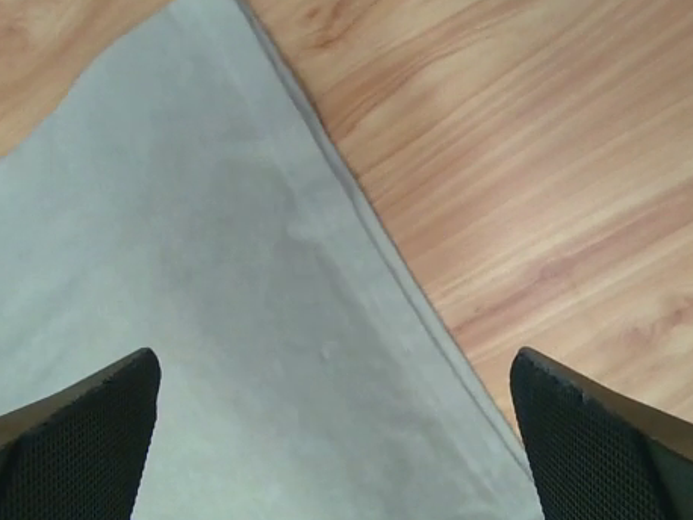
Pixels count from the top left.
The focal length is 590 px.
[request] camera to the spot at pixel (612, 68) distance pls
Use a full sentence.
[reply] From where the picture was taken, the spot at pixel (612, 68) is about 282 mm away.
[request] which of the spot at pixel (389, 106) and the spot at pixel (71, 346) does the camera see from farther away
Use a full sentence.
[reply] From the camera's viewpoint, the farther of the spot at pixel (389, 106) and the spot at pixel (71, 346) is the spot at pixel (71, 346).
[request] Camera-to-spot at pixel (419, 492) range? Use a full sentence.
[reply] The depth at the spot at pixel (419, 492) is 340 mm.
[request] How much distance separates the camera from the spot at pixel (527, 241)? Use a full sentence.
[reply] The z-distance from the camera to the spot at pixel (527, 241) is 303 mm.
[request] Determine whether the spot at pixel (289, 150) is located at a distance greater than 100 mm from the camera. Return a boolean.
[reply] true
